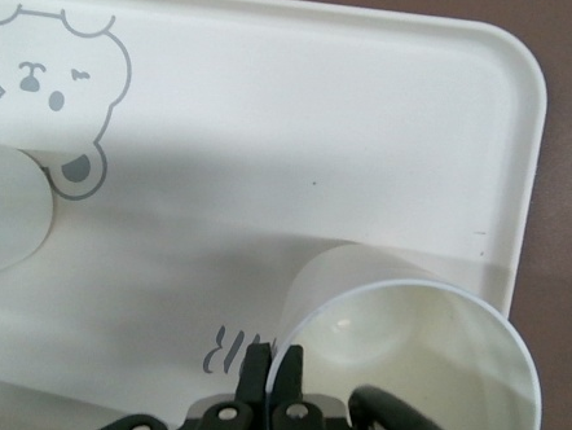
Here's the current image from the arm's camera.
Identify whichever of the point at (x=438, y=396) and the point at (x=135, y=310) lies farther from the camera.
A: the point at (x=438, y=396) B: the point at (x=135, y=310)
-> B
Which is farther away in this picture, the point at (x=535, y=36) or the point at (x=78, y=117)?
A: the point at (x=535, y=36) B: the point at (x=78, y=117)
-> B
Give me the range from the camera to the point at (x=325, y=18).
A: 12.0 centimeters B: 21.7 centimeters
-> B
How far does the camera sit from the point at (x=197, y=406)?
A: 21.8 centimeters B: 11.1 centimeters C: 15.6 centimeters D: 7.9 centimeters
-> A
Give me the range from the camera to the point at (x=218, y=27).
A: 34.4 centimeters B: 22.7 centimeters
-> B
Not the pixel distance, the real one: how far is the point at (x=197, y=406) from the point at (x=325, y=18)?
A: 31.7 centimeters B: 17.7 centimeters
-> B
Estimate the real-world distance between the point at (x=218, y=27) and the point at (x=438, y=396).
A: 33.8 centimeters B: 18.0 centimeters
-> B
